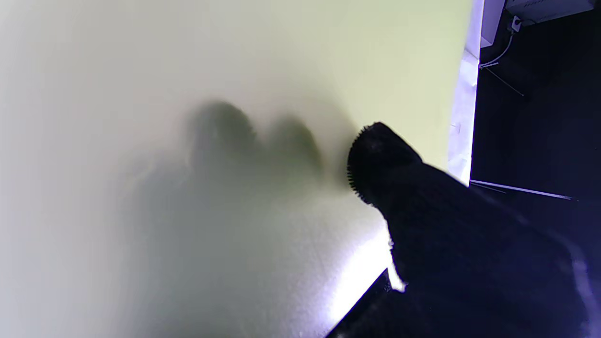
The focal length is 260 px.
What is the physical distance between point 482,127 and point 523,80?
0.41m

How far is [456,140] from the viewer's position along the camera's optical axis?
77.7 centimetres

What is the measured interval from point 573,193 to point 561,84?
70.6 cm

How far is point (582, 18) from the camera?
5.006 feet

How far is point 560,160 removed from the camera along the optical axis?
5.602 feet

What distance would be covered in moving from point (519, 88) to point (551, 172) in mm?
604

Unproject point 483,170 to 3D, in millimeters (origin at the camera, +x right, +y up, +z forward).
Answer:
(1371, -15, 1978)

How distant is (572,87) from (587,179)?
592mm

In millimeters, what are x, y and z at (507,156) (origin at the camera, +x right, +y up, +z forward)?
(1494, 89, 1900)

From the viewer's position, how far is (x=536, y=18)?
1.60 meters

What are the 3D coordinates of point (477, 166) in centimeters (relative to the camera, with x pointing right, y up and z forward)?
(132.0, 2.1, 197.2)

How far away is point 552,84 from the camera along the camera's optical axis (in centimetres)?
174.1

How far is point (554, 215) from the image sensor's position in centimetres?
170.0

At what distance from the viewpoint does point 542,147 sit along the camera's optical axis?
69.84 inches

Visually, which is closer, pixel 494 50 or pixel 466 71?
pixel 466 71

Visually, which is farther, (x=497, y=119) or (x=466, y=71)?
(x=497, y=119)

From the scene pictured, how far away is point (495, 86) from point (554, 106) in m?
0.39

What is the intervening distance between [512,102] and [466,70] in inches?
56.78

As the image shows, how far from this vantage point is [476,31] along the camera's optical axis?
0.82 m

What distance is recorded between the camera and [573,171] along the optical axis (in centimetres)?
166.5
